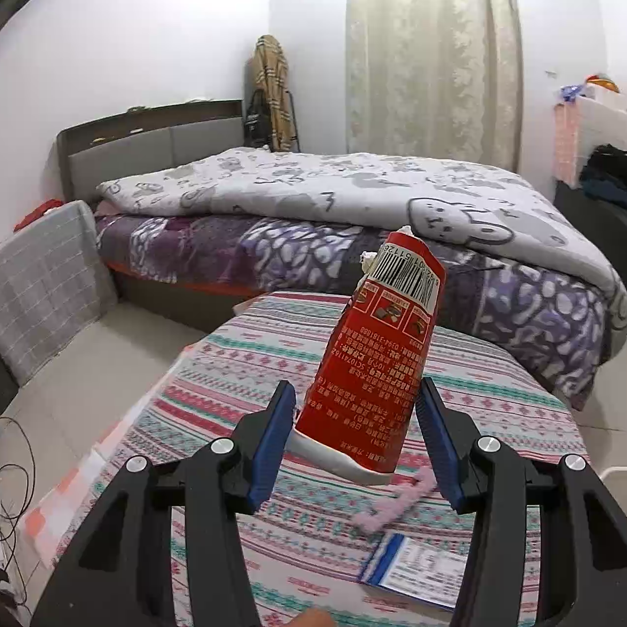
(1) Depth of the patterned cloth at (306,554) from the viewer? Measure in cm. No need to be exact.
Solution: 21cm
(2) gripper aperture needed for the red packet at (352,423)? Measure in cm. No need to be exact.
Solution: 3cm
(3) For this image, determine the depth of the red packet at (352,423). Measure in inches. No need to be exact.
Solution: 4in
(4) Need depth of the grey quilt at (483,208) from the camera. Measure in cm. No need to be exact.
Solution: 57cm
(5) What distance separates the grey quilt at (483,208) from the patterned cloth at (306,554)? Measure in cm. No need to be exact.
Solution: 65cm
